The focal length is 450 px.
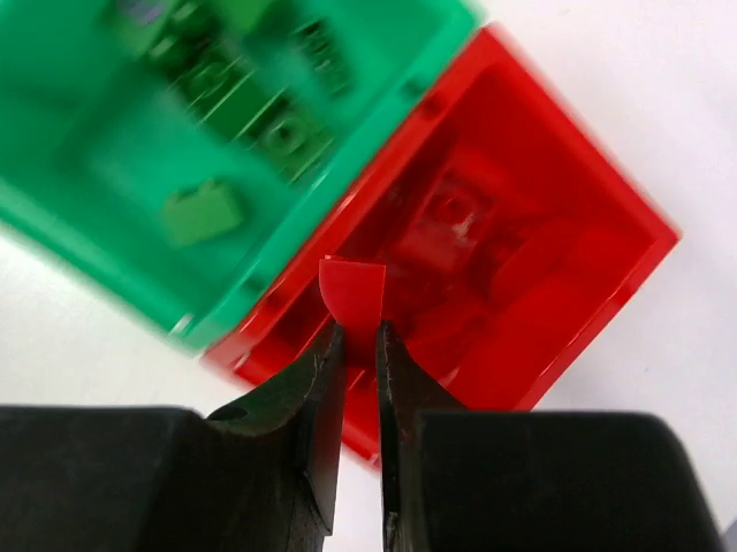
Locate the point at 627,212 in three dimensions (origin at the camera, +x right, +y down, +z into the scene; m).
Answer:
(0.100, -0.025, 0.181)

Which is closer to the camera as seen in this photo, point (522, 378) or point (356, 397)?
point (522, 378)

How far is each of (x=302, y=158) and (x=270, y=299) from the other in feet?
0.255

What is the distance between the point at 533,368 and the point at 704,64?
207mm

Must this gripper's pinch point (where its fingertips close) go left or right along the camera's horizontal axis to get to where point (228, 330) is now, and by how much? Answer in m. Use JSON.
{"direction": "left", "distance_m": 0.050}

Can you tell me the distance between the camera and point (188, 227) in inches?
7.70

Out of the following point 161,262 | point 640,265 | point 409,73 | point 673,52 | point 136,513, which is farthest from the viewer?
point 673,52

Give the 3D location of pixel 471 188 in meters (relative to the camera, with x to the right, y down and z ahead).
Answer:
(0.042, -0.038, 0.201)

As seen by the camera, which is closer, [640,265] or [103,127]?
[640,265]

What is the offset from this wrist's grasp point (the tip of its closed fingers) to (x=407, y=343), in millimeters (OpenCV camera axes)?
(20, 16, 75)

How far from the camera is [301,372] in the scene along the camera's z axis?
3.86 inches

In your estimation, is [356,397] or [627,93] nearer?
[356,397]

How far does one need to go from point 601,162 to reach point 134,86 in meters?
0.207

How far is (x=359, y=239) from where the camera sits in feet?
0.745

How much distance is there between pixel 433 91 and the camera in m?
0.157

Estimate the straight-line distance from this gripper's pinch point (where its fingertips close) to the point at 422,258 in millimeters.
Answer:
68

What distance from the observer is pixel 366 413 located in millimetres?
228

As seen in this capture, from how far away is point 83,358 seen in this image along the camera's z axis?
235 millimetres

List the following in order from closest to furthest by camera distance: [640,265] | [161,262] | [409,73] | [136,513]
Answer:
[136,513] < [409,73] < [640,265] < [161,262]

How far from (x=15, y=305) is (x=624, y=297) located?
28.7 centimetres

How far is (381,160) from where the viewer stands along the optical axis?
0.521ft

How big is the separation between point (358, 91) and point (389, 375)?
17.0 centimetres

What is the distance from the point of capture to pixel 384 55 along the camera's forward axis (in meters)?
0.219

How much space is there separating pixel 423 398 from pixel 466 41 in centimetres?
12.8

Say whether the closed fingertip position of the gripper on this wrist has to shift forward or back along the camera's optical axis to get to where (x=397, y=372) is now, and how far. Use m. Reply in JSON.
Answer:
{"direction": "back", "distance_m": 0.051}

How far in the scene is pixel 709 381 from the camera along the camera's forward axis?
30.3cm

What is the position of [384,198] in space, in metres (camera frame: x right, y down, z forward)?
(0.003, -0.038, 0.227)
